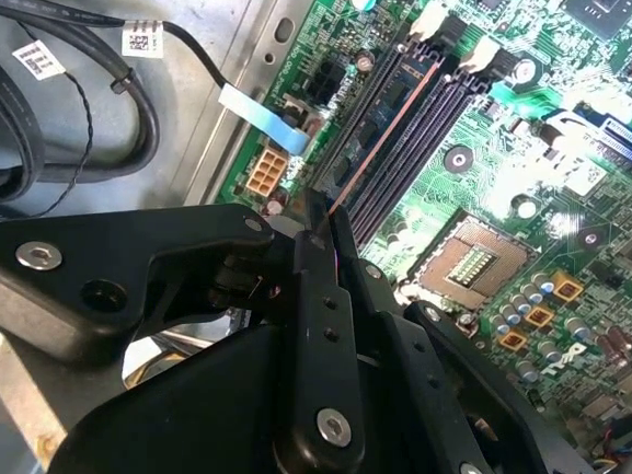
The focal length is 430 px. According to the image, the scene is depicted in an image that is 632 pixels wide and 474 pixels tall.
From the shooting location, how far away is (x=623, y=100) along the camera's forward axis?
0.166 meters

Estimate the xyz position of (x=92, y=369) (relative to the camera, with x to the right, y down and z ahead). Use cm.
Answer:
(-3.5, 2.1, 6.7)

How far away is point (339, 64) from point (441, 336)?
10.3 cm

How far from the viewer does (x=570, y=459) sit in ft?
0.278

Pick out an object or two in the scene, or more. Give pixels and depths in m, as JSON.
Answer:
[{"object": "ram", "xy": [387, 133], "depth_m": 0.165}, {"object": "green motherboard", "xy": [569, 166], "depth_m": 0.179}]

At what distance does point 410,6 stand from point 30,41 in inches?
5.65

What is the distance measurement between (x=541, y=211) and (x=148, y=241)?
0.554 ft

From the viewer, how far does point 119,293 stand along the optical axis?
7.0 cm

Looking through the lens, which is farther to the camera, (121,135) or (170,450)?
(121,135)

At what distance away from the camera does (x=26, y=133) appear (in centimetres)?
15.6

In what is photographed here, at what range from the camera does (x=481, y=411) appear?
9.6cm

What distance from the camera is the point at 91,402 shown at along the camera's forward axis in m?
0.062

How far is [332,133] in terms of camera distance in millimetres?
170

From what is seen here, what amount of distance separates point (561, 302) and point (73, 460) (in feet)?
0.725

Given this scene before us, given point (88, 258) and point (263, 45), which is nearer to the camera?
point (88, 258)

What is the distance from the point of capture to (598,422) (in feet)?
0.813

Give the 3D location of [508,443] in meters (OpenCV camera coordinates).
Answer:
(0.039, 0.042, 0.088)

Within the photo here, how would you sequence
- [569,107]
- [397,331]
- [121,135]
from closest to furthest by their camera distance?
[397,331] < [569,107] < [121,135]
